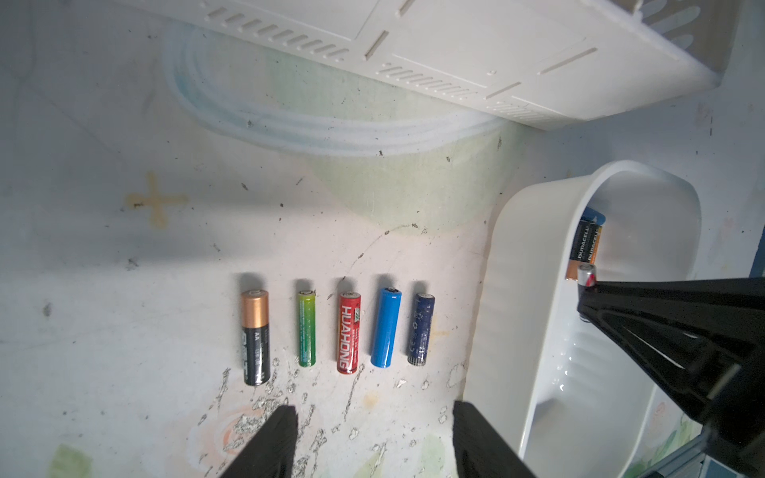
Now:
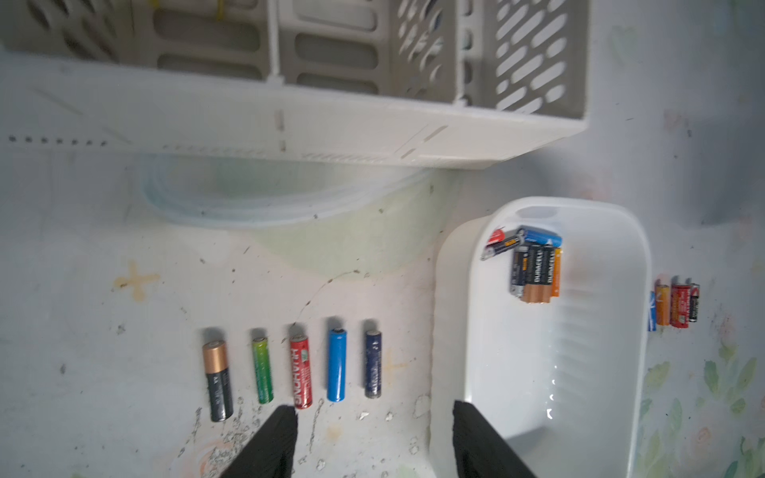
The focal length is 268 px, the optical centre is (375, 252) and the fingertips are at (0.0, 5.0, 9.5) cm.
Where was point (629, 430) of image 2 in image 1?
[643, 411]
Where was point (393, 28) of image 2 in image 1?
out of view
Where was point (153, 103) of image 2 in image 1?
out of view
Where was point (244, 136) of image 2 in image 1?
[343, 14]
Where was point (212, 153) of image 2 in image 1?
[274, 39]
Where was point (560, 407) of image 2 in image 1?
[572, 382]
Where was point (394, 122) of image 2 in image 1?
[552, 28]
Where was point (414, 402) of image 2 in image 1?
[449, 372]
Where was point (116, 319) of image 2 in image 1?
[126, 249]
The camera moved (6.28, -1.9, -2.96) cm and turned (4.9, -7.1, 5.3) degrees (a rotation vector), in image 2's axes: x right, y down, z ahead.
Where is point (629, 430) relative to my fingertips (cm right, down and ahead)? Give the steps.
Same point in image 1: (643, 411)
Lens distortion: small
Without the rotation = (643, 411) rotated by (-4.9, 7.1, -5.3) degrees = (758, 440)
Shift in x = 758 - 629 = 129 px
Pixels from centre = 758 - 375 = 383 px
Depth = (focal length × move right - pixels from centre × move ahead) / shift = (268 × 6.28 - 383 × (-2.96)) / 129 = (1683.04 - (-1133.68)) / 129 = 2816.72 / 129 = 21.8 cm
Right of the camera ≈ 20.9 cm
Down from the camera ≈ 13.5 cm
Offset = (right, down, depth) - fingertips = (20.9, 13.5, 21.8) - (0.0, 5.0, 9.5) = (20.9, 8.5, 12.3) cm
Is that point where the fingertips would close? no
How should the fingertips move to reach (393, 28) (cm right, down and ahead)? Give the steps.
Same point in image 1: out of view, so can't triangulate
Depth ≈ 19.0 cm
Right of the camera ≈ 1.3 cm
Down from the camera ≈ -14.9 cm
Offset = (right, down, depth) - fingertips = (1.3, -14.9, 19.0) - (0.0, 5.0, 9.5) = (1.3, -19.9, 9.5) cm
Is that point where the fingertips would close? no
